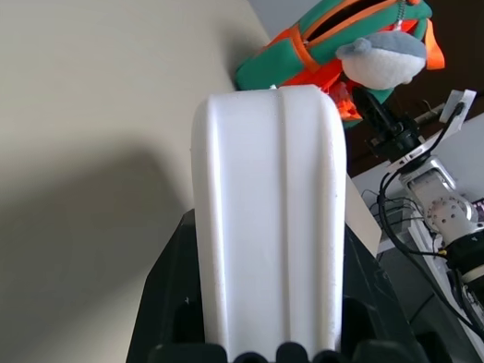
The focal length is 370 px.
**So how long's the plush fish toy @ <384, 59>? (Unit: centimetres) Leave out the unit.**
9.5

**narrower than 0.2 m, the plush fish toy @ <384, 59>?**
Yes.

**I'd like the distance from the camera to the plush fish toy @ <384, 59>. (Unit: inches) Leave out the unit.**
16.1

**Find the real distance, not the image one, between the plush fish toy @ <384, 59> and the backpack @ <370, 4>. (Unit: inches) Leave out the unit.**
4.0

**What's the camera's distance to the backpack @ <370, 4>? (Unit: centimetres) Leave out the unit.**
45.7

